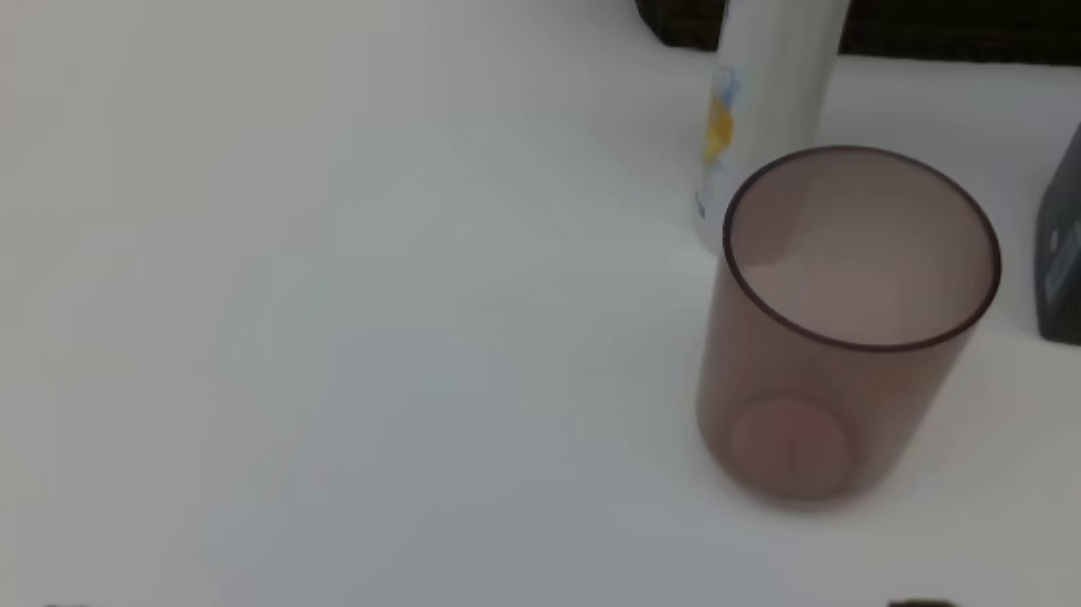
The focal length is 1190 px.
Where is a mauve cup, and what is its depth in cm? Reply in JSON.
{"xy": [856, 282], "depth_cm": 36.9}
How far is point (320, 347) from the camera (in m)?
0.427
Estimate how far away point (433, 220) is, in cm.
46.0
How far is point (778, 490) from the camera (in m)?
0.370
